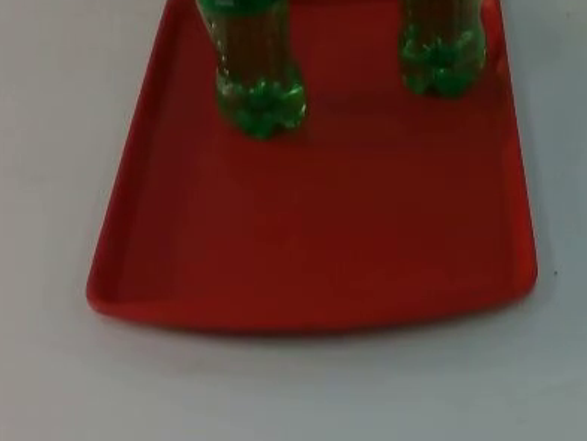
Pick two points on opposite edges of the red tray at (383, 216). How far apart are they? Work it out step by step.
Actual size ≈ 25.6 cm
Edges: (124, 152), (519, 142)
Size in the image = sqrt((519 - 124)^2 + (152 - 142)^2) = 395 px
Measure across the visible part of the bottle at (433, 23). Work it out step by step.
Actual size ≈ 5.3 cm
Edges: (402, 23), (481, 23)
Size in the image = 481 - 402 = 79 px
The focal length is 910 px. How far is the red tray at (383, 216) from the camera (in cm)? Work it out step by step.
Depth = focal length * actual size / size in the image = 910 * 25.6 / 395 = 59.0 cm
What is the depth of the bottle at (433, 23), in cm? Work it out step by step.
Depth = focal length * actual size / size in the image = 910 * 5.3 / 79 = 61.1 cm
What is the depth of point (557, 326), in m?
0.502
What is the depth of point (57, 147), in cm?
61.9
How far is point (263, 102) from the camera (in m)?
0.595
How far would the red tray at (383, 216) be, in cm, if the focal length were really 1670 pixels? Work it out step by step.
Depth = focal length * actual size / size in the image = 1670 * 25.6 / 395 = 108.2 cm
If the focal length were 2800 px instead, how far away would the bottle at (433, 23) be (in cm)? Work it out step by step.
Depth = focal length * actual size / size in the image = 2800 * 5.3 / 79 = 187.8 cm
